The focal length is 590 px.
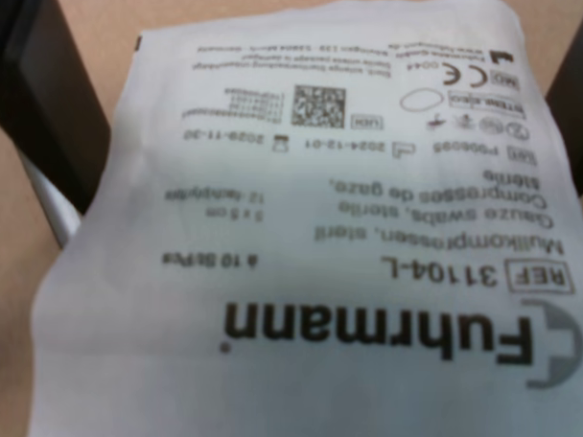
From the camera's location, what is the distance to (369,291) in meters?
0.071

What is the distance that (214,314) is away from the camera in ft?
0.233

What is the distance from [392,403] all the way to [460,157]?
0.037 metres

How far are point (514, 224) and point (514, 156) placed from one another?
0.53 inches

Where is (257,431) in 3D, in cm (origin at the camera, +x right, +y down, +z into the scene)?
(-0.4, 2.4, 6.7)

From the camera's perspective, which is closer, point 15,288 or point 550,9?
point 15,288

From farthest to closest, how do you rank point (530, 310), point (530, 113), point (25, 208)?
point (25, 208), point (530, 113), point (530, 310)

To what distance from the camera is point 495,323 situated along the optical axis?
6.9 centimetres

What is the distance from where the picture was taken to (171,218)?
79 mm

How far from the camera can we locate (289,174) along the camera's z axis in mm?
83

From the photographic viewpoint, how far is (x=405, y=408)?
66 mm

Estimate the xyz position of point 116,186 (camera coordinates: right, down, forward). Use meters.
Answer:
(-0.025, -0.005, 0.086)

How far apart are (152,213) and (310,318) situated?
2.6cm

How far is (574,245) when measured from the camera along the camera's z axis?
0.248 feet

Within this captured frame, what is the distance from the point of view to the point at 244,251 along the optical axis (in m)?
0.075

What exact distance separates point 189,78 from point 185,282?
0.039 metres

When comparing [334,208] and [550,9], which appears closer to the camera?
[334,208]

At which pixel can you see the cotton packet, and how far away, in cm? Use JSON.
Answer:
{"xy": [315, 245], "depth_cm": 7.5}
